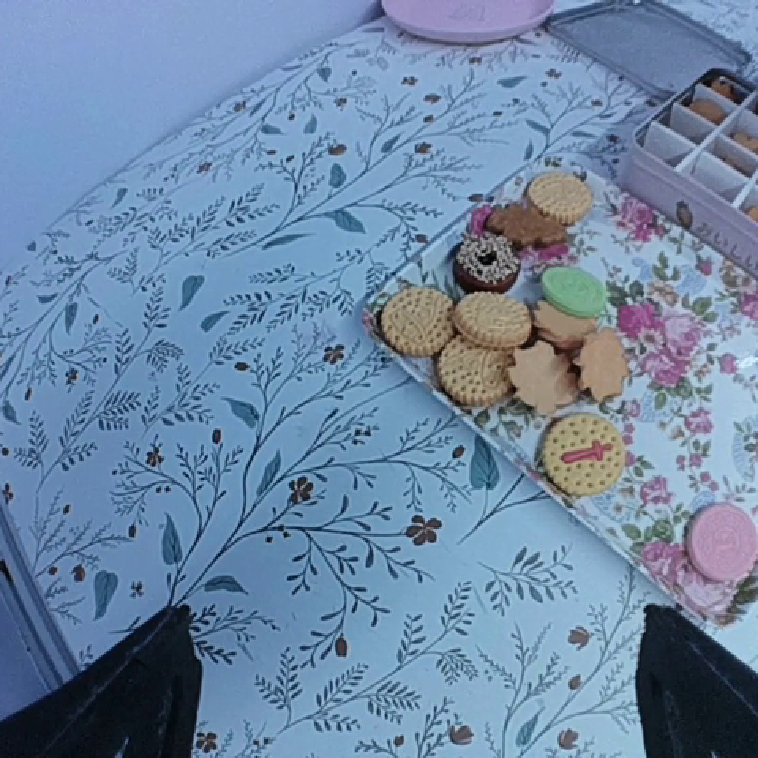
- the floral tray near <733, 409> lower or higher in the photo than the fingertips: higher
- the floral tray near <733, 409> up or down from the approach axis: down
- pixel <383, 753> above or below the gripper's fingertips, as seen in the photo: below
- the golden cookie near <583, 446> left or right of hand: right
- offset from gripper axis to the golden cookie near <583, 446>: right 93 millimetres / down 76 millimetres
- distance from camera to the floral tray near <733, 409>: 296 millimetres
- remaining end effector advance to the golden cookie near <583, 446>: 183 millimetres
